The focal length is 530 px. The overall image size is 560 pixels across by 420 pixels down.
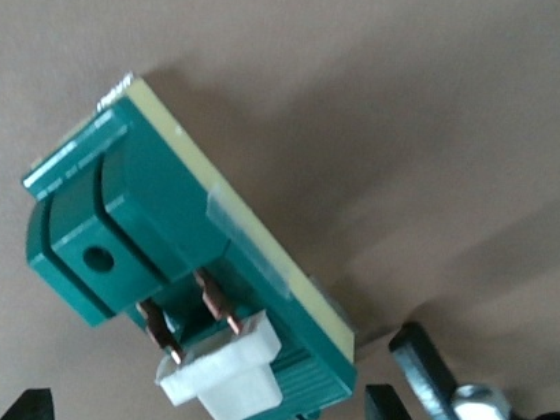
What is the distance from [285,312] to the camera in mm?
163

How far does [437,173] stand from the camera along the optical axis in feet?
0.54

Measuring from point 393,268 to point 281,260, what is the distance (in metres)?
0.04

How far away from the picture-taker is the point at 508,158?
6.35 inches

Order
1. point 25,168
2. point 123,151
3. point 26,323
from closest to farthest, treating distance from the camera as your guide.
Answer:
point 123,151, point 25,168, point 26,323

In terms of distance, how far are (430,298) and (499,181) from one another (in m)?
0.05

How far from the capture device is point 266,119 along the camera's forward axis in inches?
6.42

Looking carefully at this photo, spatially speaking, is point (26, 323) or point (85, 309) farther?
point (26, 323)

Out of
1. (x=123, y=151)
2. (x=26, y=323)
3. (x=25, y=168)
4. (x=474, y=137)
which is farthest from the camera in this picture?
(x=26, y=323)

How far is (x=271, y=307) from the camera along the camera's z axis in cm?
15.9

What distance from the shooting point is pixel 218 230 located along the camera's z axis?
0.503ft

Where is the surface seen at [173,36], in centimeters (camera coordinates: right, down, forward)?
(-3.2, -5.1, 15.4)

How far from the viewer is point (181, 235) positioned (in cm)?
13.9

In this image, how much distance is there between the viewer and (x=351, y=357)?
0.18 m

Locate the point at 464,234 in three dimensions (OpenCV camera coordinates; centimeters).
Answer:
(5.9, 0.8, 17.5)

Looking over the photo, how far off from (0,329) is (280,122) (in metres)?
0.15

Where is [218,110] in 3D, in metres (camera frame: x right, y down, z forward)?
(-0.019, -0.031, 0.163)

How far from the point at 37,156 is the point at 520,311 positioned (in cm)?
17.4

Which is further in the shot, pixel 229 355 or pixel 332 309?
pixel 332 309

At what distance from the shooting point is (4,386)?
0.772 ft

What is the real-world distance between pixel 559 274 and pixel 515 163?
44mm

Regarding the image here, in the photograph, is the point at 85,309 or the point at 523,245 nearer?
the point at 85,309

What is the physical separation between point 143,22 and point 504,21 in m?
0.10
